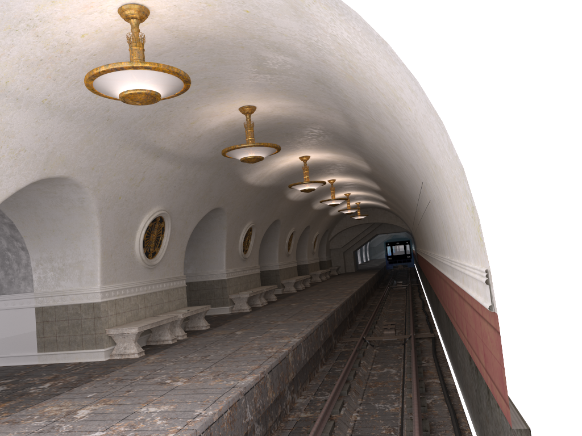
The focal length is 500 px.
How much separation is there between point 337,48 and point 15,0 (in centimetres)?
287

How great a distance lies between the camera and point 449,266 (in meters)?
6.16

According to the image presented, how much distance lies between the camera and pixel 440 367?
9971 millimetres

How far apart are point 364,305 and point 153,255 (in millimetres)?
13340

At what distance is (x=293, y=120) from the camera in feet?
30.9

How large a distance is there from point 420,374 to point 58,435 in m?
6.58

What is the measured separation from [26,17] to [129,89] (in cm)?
114

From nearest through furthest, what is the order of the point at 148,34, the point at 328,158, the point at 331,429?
1. the point at 148,34
2. the point at 331,429
3. the point at 328,158

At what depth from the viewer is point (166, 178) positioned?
380 inches

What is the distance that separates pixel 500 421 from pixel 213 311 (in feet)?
36.0

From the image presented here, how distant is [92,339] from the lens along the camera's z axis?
846cm

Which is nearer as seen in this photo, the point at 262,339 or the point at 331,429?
the point at 331,429

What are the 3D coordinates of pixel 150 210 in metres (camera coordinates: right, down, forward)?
(-2.72, -0.15, 9.74)

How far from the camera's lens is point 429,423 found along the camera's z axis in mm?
6908

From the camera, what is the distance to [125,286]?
9248 mm

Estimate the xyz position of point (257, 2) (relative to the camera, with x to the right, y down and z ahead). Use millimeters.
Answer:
(-303, -1931, 4513)

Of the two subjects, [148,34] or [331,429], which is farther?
[331,429]

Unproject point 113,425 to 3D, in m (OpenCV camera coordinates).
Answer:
(-1.67, 1.96, 4.75)

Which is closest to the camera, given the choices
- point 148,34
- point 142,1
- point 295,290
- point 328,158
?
point 142,1

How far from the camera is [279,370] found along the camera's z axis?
718cm

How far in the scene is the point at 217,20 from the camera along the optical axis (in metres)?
5.22

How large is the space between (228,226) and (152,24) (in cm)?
913

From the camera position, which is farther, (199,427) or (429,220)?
(429,220)
